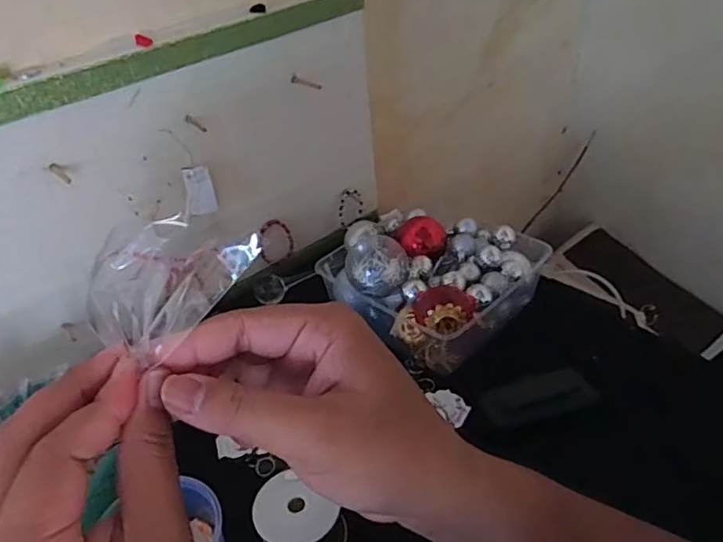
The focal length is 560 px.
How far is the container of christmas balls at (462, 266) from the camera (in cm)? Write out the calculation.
Opposite edges: (357, 220), (492, 336)
Real size ≈ 20.1 cm
Apparent size = √((492 − 357)² + (336 − 220)²) = 178 px
Distance = focal length × real size ÷ apparent size = 560 × 20.1 ÷ 178 = 63.2 cm
